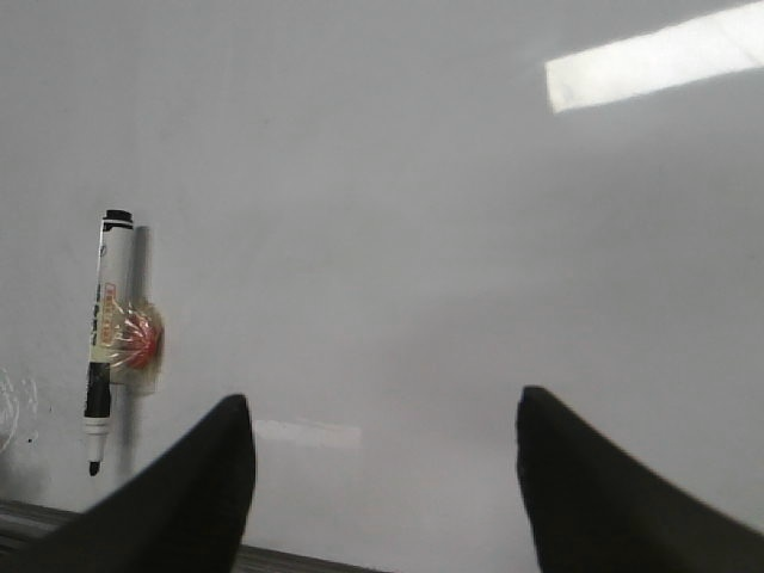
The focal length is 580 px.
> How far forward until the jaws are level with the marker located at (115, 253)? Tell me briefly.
Approximately 214 mm.
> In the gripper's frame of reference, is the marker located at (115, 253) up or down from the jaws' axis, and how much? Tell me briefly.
It's 33 mm down.
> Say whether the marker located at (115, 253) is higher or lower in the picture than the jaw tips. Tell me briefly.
In the picture, the marker located at (115, 253) appears higher than the jaw tips.
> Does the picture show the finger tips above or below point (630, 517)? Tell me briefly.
The finger tips appear above point (630, 517) in the picture.
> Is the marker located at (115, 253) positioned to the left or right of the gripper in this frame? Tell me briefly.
left
